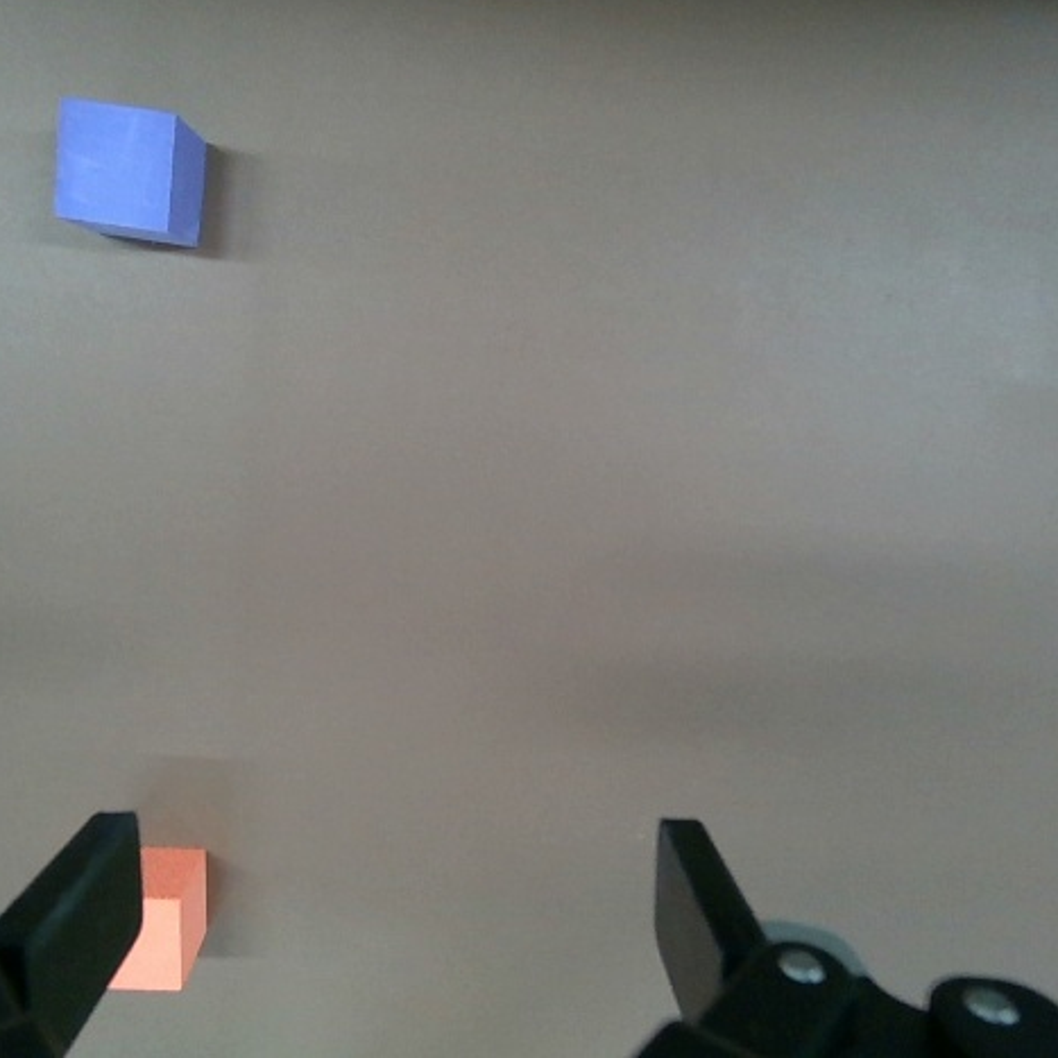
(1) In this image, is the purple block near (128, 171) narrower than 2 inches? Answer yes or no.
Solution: no
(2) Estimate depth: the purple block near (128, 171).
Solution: 17.9 inches
